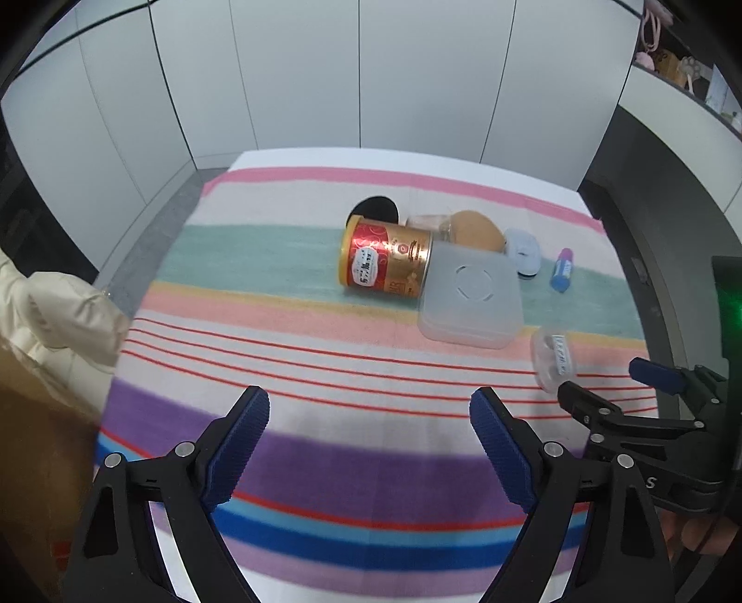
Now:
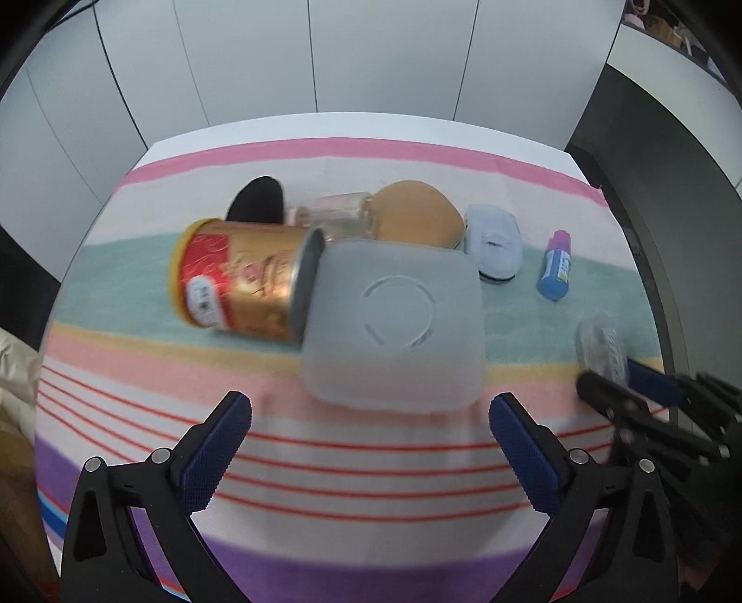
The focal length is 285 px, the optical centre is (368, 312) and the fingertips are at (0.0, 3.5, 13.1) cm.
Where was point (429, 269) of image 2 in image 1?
[489, 262]
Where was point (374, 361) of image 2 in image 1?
[463, 307]
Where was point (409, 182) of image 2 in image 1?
[470, 212]
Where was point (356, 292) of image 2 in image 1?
[451, 270]
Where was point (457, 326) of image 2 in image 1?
[506, 293]
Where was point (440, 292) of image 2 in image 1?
[496, 275]
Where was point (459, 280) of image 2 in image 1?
[506, 270]
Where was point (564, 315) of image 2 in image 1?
[567, 301]
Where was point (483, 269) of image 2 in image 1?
[517, 268]
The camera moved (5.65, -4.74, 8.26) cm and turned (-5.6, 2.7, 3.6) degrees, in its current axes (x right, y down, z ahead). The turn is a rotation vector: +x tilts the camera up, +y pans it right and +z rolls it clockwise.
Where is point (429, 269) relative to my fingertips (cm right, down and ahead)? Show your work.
Match in image 1: (489, 262)
Lens distortion: too large to triangulate
Depth by eye ≈ 13.5 cm
Right of the camera = (x - centre x) · depth / focal length = (429 - 368) · 13.5 / 285 = 2.9 cm
Down from the camera = (y - centre y) · depth / focal length = (269 - 312) · 13.5 / 285 = -2.0 cm
Offset = (right, down, depth) - fingertips = (2.9, -2.0, 13.5) - (0.0, 3.5, 13.1) = (2.9, -5.5, 0.4) cm
Is that point where the fingertips would close? no
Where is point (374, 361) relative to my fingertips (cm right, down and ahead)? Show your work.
Match in image 1: (463, 307)
Lens distortion: small
Corrected for the turn = (463, 307) rotated by (5.6, -2.7, -3.6) degrees = (448, 274)
Shift in y = 274 - 361 = -87 px
Pixels from centre = 274 - 312 = -38 px
Depth = (focal length · move down - pixels from centre · move ahead) / shift = (285 · (-4.74) - (-38) · 8.26) / (-87) = (-1350.9 - (-313.88)) / (-87) = -1037.02 / (-87) = 11.9 cm
Right of the camera = (x - centre x) · depth / focal length = (374 - 368) · 11.9 / 285 = 0.3 cm
Down from the camera = (y - centre y) · depth / focal length = (361 - 312) · 11.9 / 285 = 2.0 cm
Offset = (right, down, depth) - fingertips = (0.3, 2.0, 11.9) - (0.0, 3.5, 13.1) = (0.3, -1.5, -1.2) cm
Is that point where the fingertips would close? maybe
